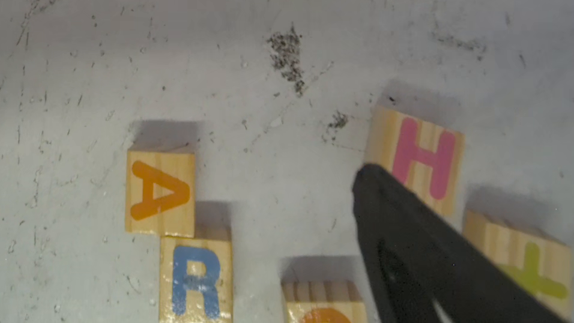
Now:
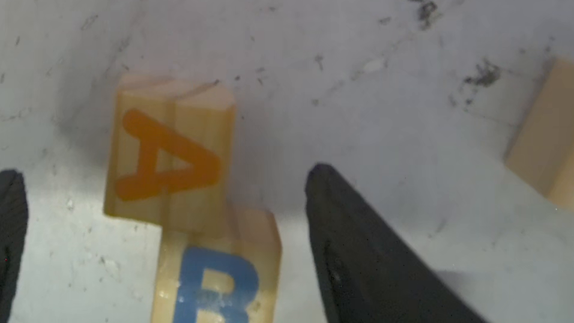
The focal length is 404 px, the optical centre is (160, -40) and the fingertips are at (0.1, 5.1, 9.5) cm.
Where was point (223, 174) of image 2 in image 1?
[192, 195]
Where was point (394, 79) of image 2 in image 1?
[288, 129]
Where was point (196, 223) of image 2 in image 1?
[179, 229]
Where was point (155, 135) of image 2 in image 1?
[150, 175]
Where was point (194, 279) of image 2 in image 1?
[182, 268]
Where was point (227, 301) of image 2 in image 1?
[203, 281]
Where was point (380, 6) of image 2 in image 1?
[273, 86]
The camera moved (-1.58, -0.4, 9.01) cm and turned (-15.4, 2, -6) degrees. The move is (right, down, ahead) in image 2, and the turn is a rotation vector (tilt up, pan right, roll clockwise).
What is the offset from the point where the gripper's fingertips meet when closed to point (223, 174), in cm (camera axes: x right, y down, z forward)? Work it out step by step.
Match in image 1: (192, 195)
Lens distortion: small, but non-square pixels can throw off triangulation
Estimated depth ≈ 9.7 cm
Right of the camera ≈ 1.5 cm
Down from the camera ≈ 4.8 cm
From the fingertips = (right, down, depth) − fingertips = (1.5, 4.8, 9.7) − (0.1, 5.1, 9.5) = (1.4, -0.3, 0.2) cm
If I closed now, would that point be between the fingertips? yes
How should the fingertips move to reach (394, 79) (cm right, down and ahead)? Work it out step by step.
Match in image 1: (288, 129)
Lens distortion: small
Corrected for the turn = (288, 129) rotated by (15.4, -2, 6) degrees = (253, 21)
Disparity in x = 253 − 394 = -141 px
Pixels from centre = 253 − 160 = 93 px
Depth = (focal length × move right − pixels from centre × move ahead) ÷ disparity = (404 × (-1.58) − 93 × 9.01) ÷ (-141) = (-638.32 − 837.93) ÷ (-141) = -1476.25 ÷ (-141) = 10.5 cm
Right of the camera ≈ 6.1 cm
Down from the camera ≈ 2.9 cm
From the fingertips = (right, down, depth) − fingertips = (6.1, 2.9, 10.5) − (0.1, 5.1, 9.5) = (6.0, -2.2, 1.0) cm
If I closed now, would that point be between the fingertips? no
